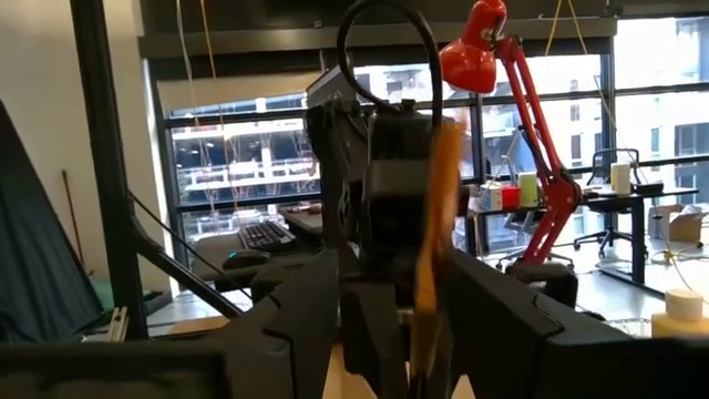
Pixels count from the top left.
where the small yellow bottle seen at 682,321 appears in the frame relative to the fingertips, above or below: Below.
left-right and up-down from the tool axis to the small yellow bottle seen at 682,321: Right: 29.3 cm, down: 17.1 cm.
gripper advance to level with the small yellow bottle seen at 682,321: 18.0 cm.
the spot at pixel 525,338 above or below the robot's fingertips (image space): Below.
